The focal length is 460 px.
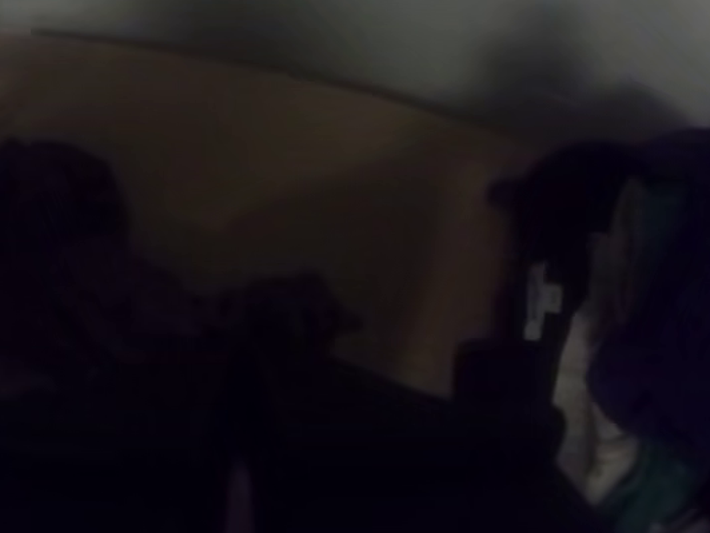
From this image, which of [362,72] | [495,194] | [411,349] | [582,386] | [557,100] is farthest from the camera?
[362,72]

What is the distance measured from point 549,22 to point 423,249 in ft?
1.01

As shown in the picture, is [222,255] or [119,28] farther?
[119,28]

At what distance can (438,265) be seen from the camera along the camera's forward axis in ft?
1.21

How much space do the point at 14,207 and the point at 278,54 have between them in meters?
0.43

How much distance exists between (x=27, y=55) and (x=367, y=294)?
25.09 inches

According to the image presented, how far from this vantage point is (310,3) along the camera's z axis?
1.712 feet

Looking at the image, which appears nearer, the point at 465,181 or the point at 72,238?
the point at 72,238

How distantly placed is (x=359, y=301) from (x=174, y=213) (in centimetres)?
18.0

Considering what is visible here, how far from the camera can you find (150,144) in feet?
1.38

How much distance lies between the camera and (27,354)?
0.28m

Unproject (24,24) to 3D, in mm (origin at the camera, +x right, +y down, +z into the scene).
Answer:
(-715, -540, 719)

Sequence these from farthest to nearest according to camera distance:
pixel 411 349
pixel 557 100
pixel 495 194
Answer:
pixel 557 100, pixel 495 194, pixel 411 349

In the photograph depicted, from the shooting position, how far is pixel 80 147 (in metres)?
0.42

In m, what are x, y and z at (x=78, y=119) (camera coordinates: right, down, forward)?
(-0.316, -0.169, 0.440)

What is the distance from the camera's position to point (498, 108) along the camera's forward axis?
1.830 feet

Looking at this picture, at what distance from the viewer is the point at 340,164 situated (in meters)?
0.42

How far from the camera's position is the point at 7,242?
1.133 feet

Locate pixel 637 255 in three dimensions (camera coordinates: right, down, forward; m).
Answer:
(0.152, -0.001, 0.210)

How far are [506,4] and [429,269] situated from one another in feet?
1.05

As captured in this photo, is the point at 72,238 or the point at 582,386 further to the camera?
the point at 72,238

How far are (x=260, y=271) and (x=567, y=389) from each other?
0.24 m

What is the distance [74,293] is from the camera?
32.1 cm
